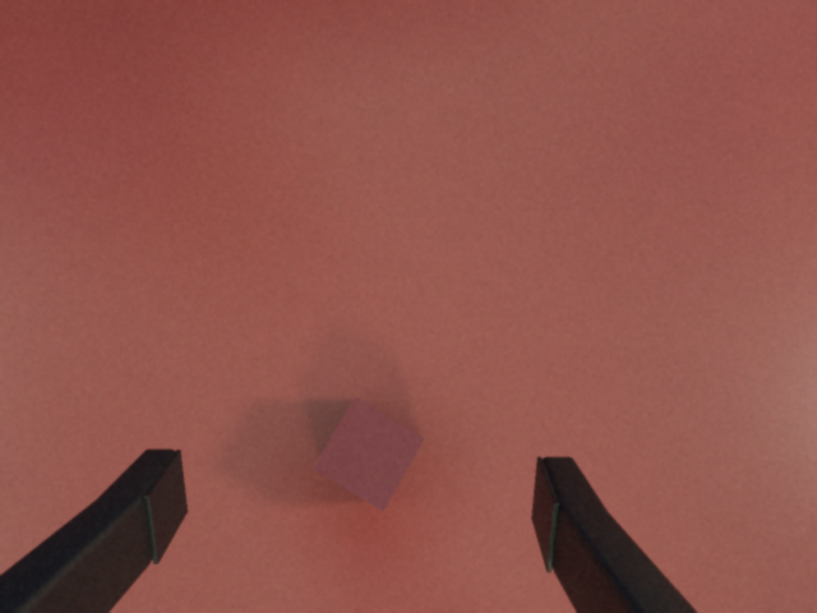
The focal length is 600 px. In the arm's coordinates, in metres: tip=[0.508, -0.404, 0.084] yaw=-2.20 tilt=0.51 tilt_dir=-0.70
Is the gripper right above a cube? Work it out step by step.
Cube: pixel (369, 454)
Spot straight below the gripper: (370, 455)
Gap right in the image ≈ 0.000 m
Gap up in the image ≈ 0.000 m
Image right, in the arm's axes = (cos(yaw), sin(yaw)) = (cos(-2.20), sin(-2.20)) = (-0.589, -0.808)
Image up, in the arm's axes = (-sin(yaw), cos(yaw)) = (0.808, -0.589)
Move = gap right × image right + gap up × image up = 0.000 × (-0.589, -0.808) + 0.000 × (0.808, -0.589) = (0.000, 0.000) m
New position = tip + move = (0.508, -0.404) + (0.000, 0.000) = (0.508, -0.404) m
Length of the move = √(0.000² + 0.000²) = 0.000 m
Lined up (within 0.02 m)? 0.000 < 0.02, so yes
